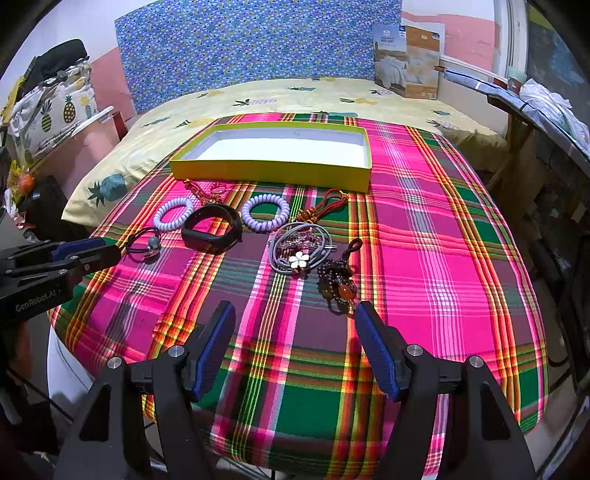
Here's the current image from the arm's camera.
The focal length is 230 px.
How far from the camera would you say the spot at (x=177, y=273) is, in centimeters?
19.2 cm

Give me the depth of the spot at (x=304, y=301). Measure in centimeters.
17.1 cm

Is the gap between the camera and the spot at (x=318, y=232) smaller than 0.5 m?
yes

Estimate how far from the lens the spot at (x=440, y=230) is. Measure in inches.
8.6 in

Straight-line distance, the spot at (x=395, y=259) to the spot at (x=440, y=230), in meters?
0.083 m

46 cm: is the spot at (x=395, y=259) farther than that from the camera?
no

